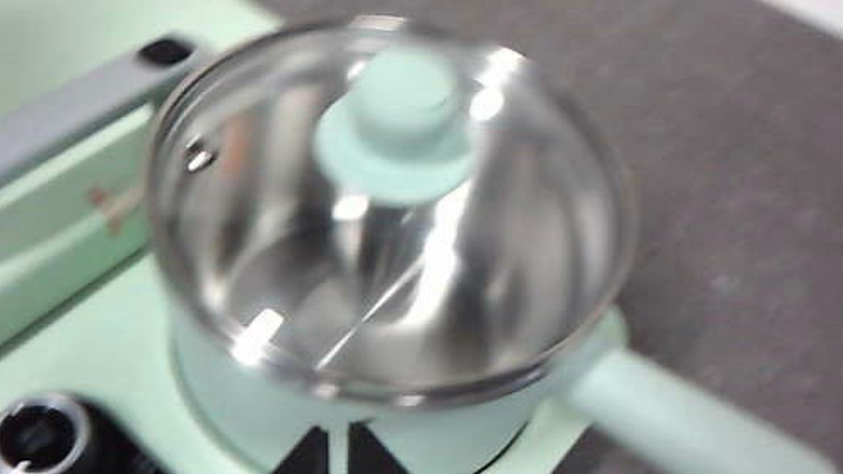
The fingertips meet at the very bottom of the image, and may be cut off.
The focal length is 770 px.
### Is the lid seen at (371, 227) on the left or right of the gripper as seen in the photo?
right

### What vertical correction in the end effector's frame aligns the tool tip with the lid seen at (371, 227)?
0.9 inches down

